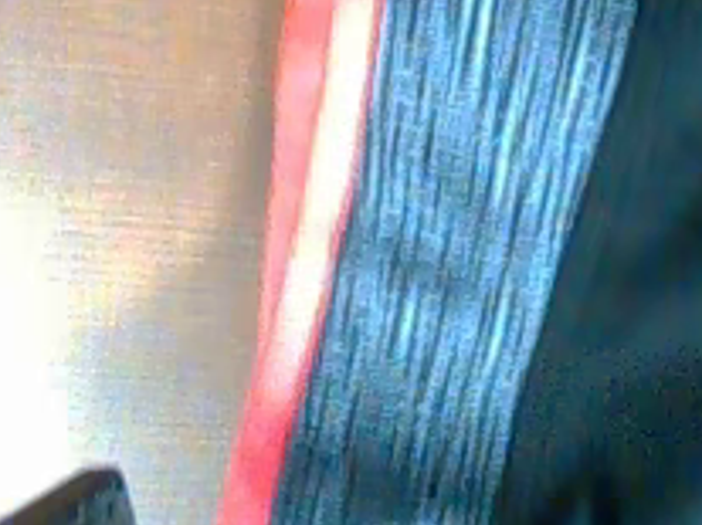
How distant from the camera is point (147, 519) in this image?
9.19 inches

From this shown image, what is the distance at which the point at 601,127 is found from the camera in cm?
18.8

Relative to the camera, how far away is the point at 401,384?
20.9 centimetres

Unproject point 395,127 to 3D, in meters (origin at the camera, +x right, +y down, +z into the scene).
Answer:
(0.008, -0.023, 0.188)

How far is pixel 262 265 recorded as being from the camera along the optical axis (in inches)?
8.17

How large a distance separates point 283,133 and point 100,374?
0.197 feet

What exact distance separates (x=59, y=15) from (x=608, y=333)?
0.359ft

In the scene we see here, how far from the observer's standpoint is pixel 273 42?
0.622 feet

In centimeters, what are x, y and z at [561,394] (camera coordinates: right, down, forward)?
(4.0, 2.5, 20.9)

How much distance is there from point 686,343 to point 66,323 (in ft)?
0.370

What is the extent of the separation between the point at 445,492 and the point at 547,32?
92 mm

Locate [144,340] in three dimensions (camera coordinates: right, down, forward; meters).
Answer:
(-0.036, 0.013, 0.217)

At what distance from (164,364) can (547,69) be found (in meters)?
0.089

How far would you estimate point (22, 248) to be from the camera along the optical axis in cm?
21.1

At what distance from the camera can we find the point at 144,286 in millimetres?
212

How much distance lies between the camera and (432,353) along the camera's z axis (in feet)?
0.676

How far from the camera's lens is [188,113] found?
19.7 cm

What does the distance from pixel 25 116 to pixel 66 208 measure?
0.057 ft
